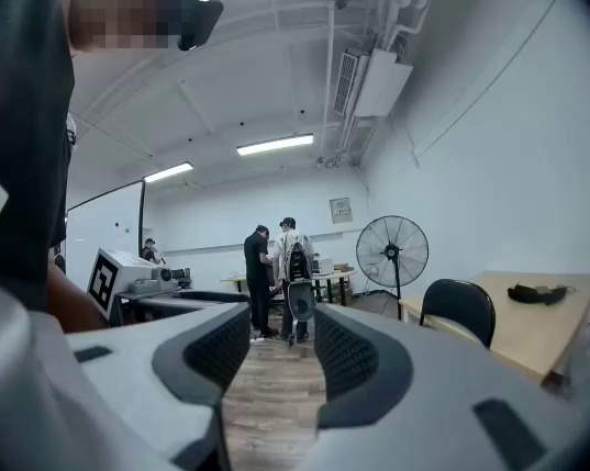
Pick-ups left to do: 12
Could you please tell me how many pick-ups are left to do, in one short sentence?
There are 12 pick-ups left to do.
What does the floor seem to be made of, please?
The floor seems to be made of wood or wood-look planks.
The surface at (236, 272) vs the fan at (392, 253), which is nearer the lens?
the fan at (392, 253)
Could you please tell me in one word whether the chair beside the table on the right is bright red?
Black
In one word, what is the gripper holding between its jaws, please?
Nothing
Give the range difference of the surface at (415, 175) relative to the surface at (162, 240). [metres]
-2.06 meters
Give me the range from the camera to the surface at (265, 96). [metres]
2.08 meters
